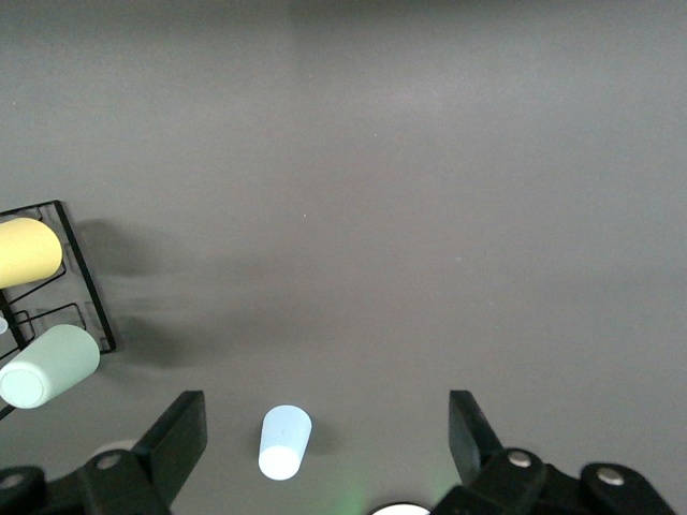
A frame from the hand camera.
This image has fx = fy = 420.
How far is the surface at (165, 17) to the surface at (400, 407)? A rough figure will do. Reply in plain English.
The estimated distance from the surface at (400, 407) to the surface at (165, 17) is 61 cm.

the camera and the surface at (157, 339) more than 30 cm apart?
yes

Find the depth of the surface at (544, 81). A rough figure will do. Reply in plain English.
From the lens, the surface at (544, 81) is about 51 cm away.

Looking at this photo, what's the depth of the surface at (425, 330)? A rough figure will do. Reply in plain English.
The distance from the camera to the surface at (425, 330) is 60 cm.

Calculate the distance from the surface at (553, 261) to the surface at (157, 339). A rough figure will do. Reply in plain English.
Between the surface at (553, 261) and the surface at (157, 339), the distance is 58 cm.

